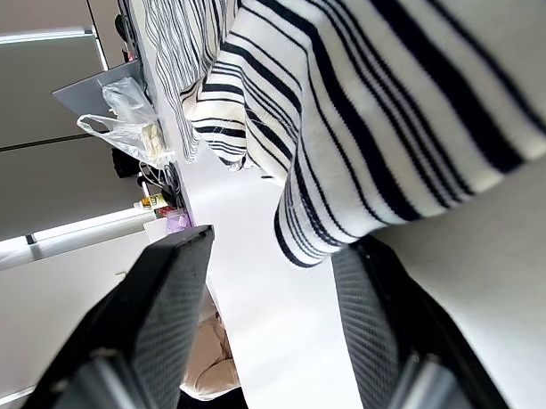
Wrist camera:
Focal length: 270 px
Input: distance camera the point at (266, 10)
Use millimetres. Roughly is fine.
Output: About 79 mm
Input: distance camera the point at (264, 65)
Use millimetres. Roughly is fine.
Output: About 89 mm
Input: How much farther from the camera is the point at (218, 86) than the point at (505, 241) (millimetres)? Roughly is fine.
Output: About 58 mm
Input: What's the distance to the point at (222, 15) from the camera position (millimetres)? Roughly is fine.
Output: About 130 mm
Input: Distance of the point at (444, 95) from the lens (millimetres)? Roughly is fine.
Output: About 52 mm
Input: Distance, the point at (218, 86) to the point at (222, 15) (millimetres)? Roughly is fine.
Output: About 39 mm
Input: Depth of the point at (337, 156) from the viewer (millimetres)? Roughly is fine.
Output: About 62 mm
